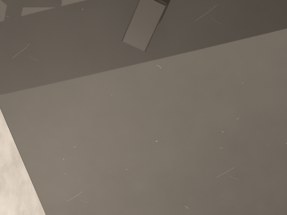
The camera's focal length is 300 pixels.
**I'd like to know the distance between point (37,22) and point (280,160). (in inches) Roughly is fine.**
Around 16in, point to point.

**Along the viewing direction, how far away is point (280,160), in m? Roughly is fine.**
About 0.45m from the camera.

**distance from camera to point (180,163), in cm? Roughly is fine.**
About 46cm.

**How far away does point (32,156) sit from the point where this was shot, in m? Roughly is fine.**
Its depth is about 0.46m.

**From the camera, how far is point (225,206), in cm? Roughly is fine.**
Point (225,206) sits about 49cm away.

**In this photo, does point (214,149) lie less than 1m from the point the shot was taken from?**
Yes.

